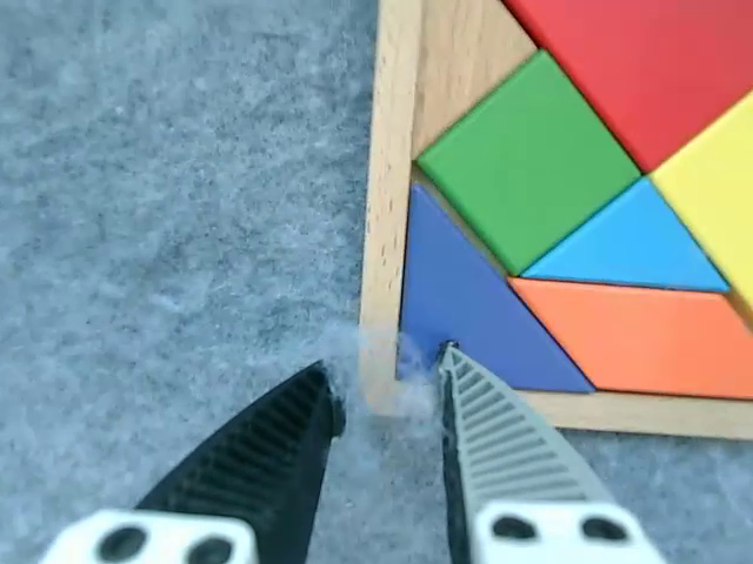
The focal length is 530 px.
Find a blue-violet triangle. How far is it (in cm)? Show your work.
Position in the image: (472, 310)
Endpoints: (422, 354), (508, 284)
Size in the image = √((508 − 422)² + (354 − 284)²) = 111 px
Actual size ≈ 2.6 cm
Distance from the camera = focal length × actual size / size in the image = 530 × 2.6 / 111 = 12.4 cm
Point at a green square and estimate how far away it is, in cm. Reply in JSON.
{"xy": [530, 160], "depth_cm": 11.5}
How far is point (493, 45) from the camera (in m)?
0.111
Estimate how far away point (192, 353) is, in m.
0.137
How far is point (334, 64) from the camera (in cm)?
12.2
